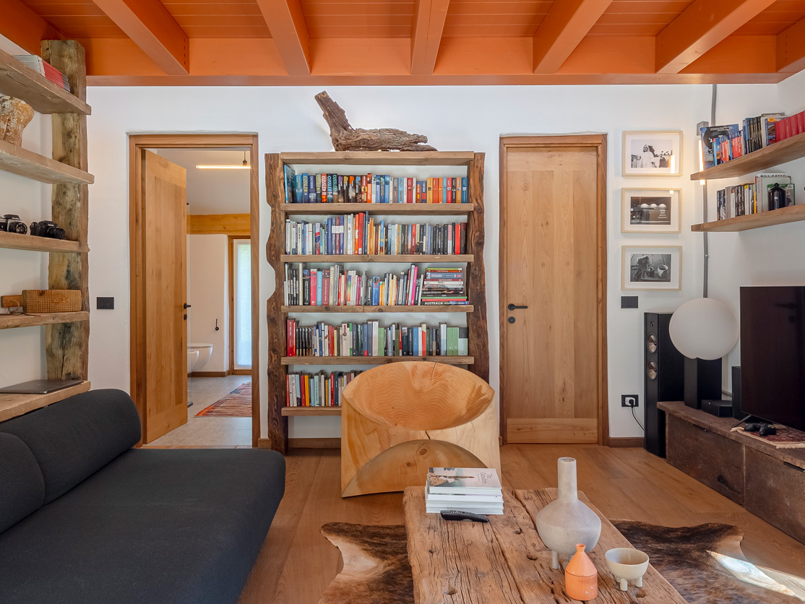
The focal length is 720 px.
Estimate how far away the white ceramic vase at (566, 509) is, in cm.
205.7
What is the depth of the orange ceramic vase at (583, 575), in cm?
184.5
